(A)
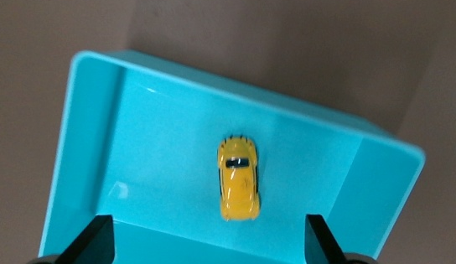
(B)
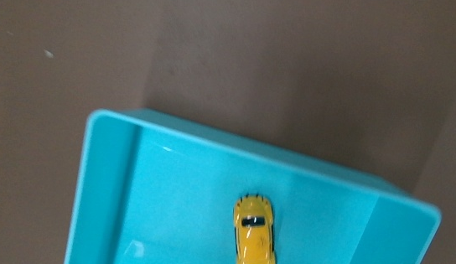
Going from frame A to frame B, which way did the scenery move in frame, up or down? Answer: down
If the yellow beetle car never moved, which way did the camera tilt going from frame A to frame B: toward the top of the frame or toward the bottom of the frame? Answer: toward the top of the frame
